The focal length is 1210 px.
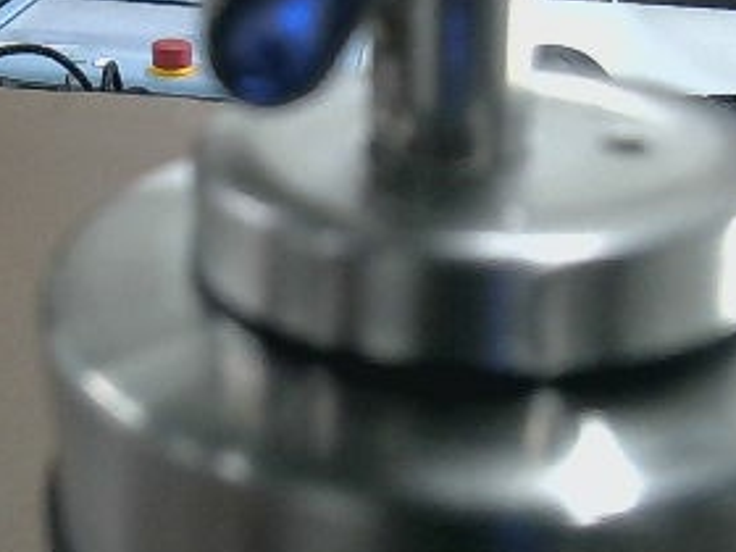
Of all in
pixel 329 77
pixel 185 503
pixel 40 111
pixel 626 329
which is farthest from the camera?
pixel 40 111

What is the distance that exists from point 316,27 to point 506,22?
60 mm

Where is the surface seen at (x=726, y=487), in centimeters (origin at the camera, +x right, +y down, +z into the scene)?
(6.8, 4.0, 23.2)

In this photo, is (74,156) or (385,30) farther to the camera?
(74,156)

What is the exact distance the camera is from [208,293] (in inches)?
9.79

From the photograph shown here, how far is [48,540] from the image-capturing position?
28.8 cm

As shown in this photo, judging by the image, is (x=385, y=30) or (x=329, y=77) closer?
(x=329, y=77)

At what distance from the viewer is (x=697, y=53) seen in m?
1.100

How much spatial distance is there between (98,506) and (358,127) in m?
0.098

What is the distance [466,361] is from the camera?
0.739 ft

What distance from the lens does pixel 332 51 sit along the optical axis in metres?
0.179

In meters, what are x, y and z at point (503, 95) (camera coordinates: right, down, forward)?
(0.026, -0.034, 0.235)

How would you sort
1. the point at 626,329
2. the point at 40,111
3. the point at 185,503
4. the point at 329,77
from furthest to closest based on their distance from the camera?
the point at 40,111, the point at 626,329, the point at 185,503, the point at 329,77

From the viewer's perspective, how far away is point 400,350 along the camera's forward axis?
0.738 ft

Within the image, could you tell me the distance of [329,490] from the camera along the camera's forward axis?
0.203m

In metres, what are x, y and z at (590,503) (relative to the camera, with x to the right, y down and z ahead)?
(0.038, 0.039, 0.211)

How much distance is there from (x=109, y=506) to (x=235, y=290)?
4.9 centimetres

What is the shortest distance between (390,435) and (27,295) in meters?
0.228

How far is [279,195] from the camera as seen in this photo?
239 mm

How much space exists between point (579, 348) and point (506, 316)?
0.017m

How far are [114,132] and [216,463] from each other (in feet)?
1.200

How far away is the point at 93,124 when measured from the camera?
1.825 feet

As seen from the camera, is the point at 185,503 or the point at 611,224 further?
the point at 611,224
